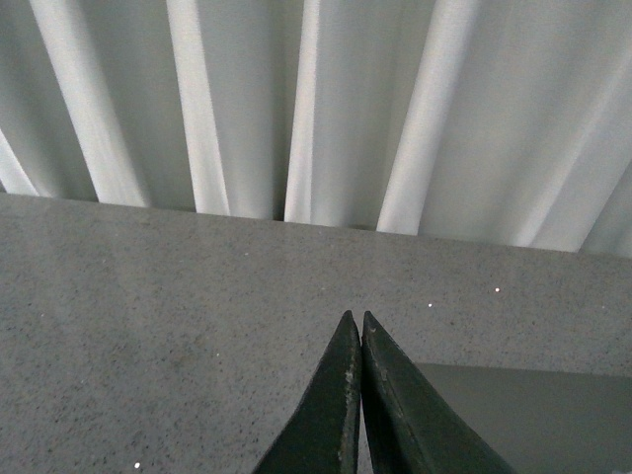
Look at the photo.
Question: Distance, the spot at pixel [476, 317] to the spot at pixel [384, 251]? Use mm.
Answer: 140 millimeters

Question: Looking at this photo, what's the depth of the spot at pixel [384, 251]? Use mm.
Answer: 511 millimeters

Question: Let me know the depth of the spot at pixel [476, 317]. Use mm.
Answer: 426 millimeters

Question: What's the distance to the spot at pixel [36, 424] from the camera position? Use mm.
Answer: 300 millimeters

